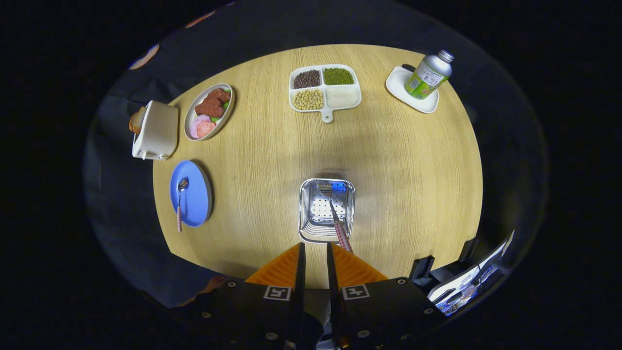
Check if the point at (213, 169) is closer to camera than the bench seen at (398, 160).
no
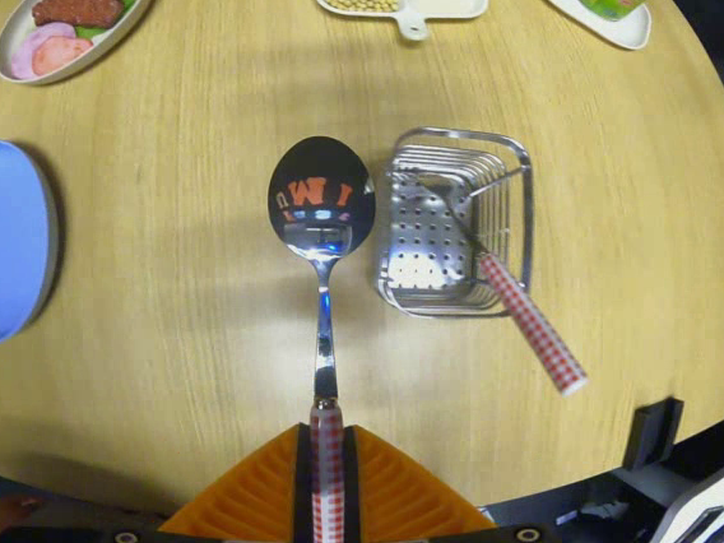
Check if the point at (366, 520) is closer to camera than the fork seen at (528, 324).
yes
